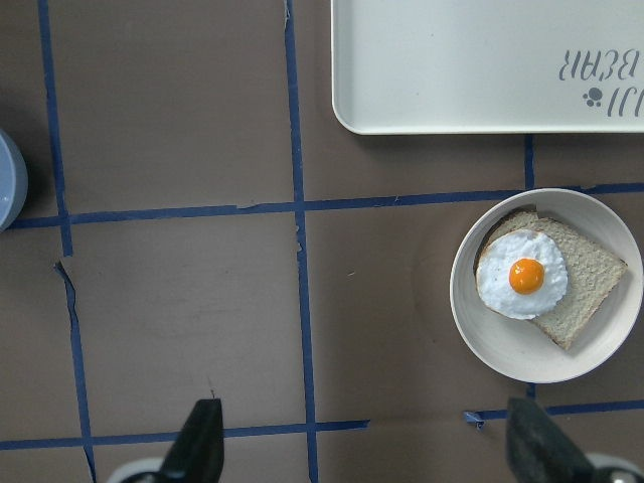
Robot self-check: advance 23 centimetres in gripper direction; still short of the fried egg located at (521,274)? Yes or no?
yes
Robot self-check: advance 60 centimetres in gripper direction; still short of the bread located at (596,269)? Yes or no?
no
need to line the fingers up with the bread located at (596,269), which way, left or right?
right
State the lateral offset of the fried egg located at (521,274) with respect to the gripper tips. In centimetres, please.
right by 17.8 centimetres
